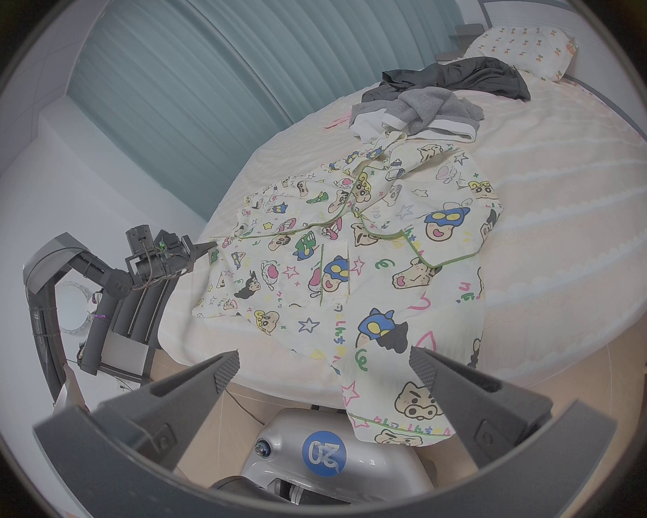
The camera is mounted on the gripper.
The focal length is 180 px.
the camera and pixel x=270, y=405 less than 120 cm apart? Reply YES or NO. YES
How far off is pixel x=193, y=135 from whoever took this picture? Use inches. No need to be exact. 51 in
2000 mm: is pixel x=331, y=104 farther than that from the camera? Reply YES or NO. NO
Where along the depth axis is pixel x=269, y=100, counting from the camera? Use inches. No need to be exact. 45 in
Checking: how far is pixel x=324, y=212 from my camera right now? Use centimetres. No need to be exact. 32 cm
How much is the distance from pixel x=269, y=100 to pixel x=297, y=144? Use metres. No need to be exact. 0.93 m
